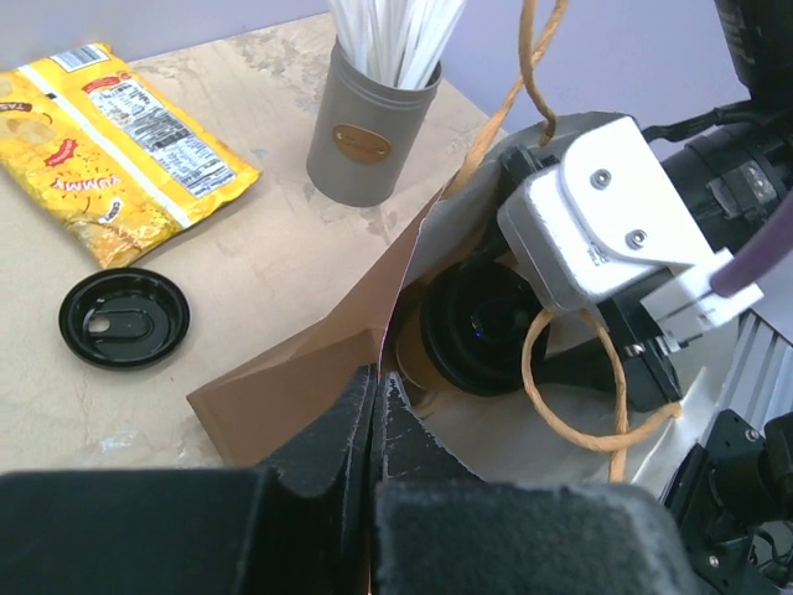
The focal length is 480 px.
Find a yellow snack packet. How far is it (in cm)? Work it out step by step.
Position in the image: (105, 154)
Edges: (24, 66), (187, 226)
Apparent span = √((187 − 24)² + (226 − 66)²) = 228 px
Actual span ≈ 21.9 cm
Distance = focal length × actual span ÷ apparent span = 480 × 21.9 ÷ 228 = 46.1 cm
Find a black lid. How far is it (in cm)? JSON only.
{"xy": [125, 316], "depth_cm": 38.9}
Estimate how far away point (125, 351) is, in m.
0.38
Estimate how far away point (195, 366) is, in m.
0.40
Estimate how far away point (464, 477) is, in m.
0.07
